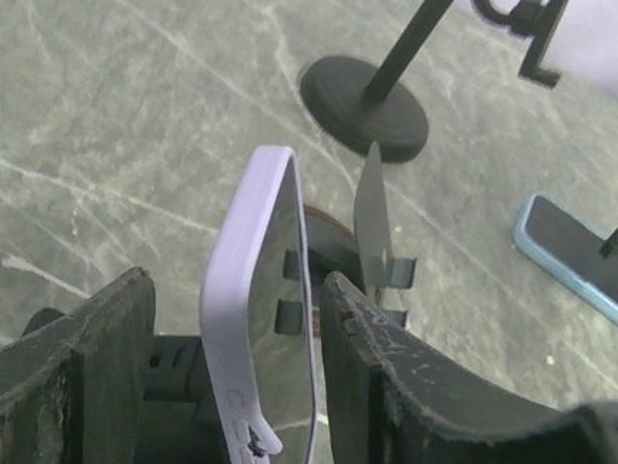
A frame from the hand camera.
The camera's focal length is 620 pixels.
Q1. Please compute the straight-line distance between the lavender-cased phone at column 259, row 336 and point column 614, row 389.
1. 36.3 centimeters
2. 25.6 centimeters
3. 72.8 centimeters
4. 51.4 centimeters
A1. 1.

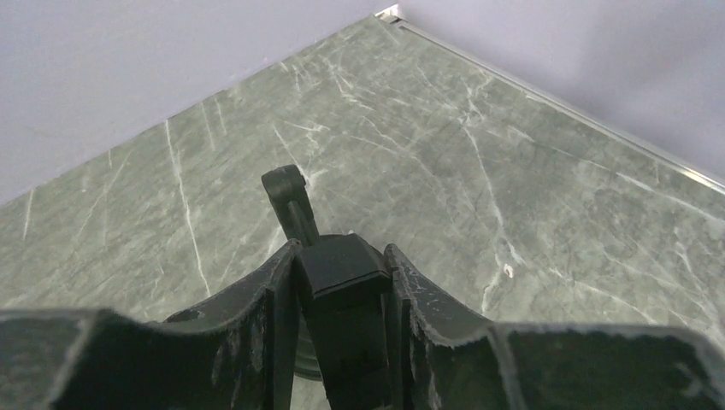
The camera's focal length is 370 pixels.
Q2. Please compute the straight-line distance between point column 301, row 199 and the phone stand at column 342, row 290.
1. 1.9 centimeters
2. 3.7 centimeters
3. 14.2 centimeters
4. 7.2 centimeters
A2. 4.

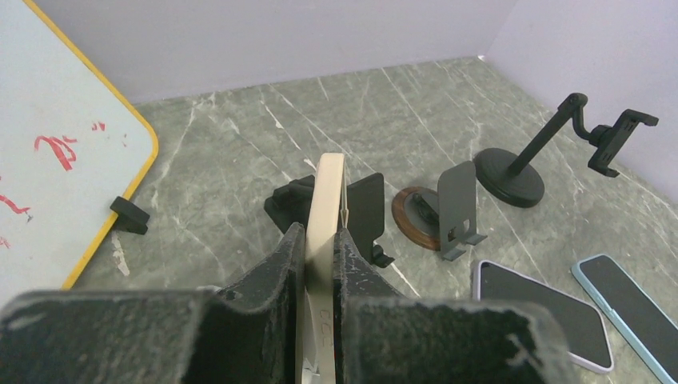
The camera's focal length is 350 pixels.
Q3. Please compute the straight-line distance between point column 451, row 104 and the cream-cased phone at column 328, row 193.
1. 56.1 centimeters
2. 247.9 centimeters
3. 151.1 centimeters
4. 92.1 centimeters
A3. 1.

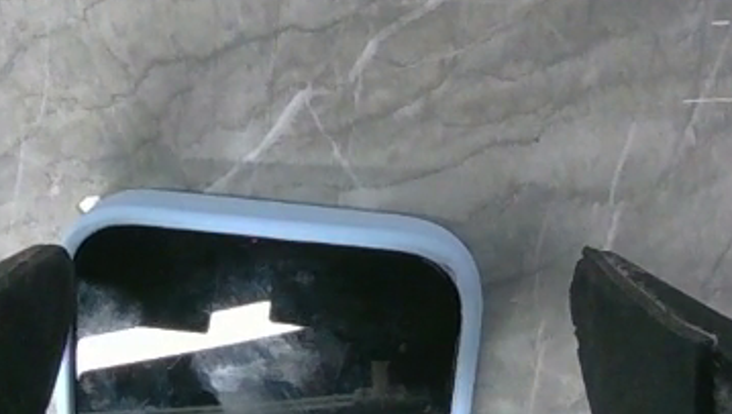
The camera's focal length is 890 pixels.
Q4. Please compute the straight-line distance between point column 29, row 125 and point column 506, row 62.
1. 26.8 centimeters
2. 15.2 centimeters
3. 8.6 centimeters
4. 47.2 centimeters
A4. 3.

